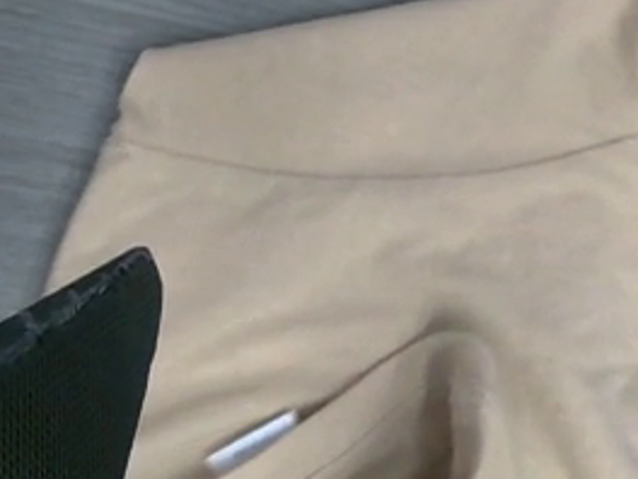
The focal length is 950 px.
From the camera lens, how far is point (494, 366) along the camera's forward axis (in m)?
0.344

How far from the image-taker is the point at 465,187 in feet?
1.102

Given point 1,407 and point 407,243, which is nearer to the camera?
point 1,407

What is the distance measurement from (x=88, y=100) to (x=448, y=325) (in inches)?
5.66

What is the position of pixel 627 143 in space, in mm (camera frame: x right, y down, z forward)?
(118, -36, 352)

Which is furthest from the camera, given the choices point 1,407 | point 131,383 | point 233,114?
point 233,114

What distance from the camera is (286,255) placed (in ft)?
1.058

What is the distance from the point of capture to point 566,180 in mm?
346

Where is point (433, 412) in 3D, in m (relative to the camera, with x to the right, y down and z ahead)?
(0.041, 0.061, 0.339)

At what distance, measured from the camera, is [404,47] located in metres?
0.324

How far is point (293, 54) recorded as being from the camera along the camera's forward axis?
12.39 inches

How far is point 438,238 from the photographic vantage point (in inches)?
13.22

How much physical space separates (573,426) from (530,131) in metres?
0.115

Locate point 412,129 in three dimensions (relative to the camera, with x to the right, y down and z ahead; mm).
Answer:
(33, -38, 328)

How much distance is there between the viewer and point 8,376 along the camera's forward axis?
104 millimetres

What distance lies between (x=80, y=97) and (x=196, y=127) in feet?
0.117

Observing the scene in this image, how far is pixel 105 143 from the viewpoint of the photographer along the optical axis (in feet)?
1.003

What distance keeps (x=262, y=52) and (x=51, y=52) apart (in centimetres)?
6.3

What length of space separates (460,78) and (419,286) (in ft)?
0.246

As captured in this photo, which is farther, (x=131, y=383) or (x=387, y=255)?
(x=387, y=255)

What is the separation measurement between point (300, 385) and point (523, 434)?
8.8 cm

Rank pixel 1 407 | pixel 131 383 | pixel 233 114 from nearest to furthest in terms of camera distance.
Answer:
pixel 1 407 → pixel 131 383 → pixel 233 114

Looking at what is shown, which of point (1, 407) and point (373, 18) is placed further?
point (373, 18)
